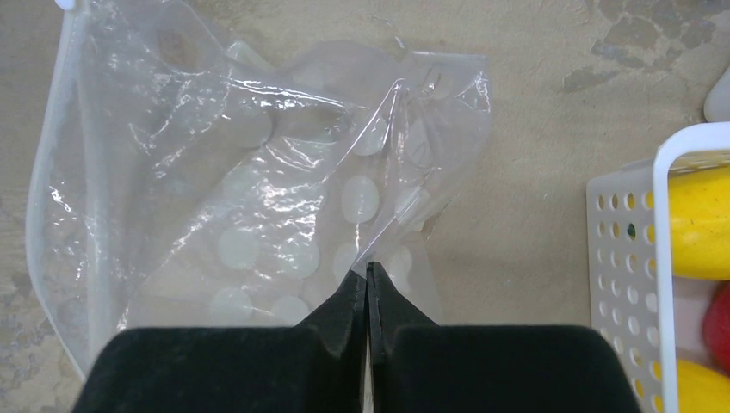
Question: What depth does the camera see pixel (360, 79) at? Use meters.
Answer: 0.246m.

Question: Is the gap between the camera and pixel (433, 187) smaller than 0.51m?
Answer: Yes.

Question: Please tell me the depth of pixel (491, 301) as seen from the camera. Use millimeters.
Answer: 236mm.

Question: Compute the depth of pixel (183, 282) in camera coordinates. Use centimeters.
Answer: 25.6cm.

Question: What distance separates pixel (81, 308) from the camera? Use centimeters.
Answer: 26.2cm.

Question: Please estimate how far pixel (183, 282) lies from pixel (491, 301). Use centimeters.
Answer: 20.6cm.

